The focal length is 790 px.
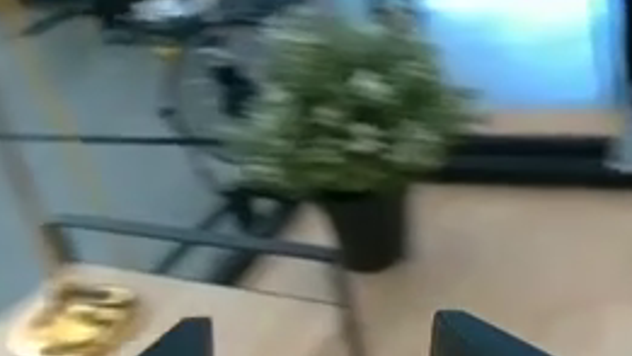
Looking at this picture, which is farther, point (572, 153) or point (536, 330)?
point (572, 153)

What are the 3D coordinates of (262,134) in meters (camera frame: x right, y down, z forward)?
(-0.043, -0.033, 0.608)

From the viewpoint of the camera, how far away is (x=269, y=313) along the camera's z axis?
398 millimetres

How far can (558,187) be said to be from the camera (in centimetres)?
76.2

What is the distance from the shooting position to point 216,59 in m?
2.69

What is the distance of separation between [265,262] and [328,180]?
172mm

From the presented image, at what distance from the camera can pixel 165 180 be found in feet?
10.14

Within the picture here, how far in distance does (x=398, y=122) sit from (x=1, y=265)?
8.065ft

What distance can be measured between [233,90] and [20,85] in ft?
7.93

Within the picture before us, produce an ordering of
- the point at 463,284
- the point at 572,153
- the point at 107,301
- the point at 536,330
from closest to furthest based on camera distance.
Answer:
the point at 107,301 < the point at 536,330 < the point at 463,284 < the point at 572,153

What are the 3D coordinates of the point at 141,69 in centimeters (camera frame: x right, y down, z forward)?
(-103.7, -64.3, 458.5)

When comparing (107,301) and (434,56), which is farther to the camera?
(434,56)

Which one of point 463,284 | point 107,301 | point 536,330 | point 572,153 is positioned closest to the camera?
point 107,301

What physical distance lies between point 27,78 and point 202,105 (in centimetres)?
229.2

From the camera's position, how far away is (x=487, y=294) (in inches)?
24.90

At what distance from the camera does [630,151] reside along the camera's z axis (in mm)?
754

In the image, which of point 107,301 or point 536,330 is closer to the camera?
point 107,301

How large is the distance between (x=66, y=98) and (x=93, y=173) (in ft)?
3.83

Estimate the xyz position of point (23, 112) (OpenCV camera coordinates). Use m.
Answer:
(-1.612, -0.360, 4.188)

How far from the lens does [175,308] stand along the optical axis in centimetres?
41.8

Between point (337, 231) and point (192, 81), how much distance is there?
220.1 centimetres

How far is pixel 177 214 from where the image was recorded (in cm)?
280.4

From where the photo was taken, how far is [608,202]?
0.72 m
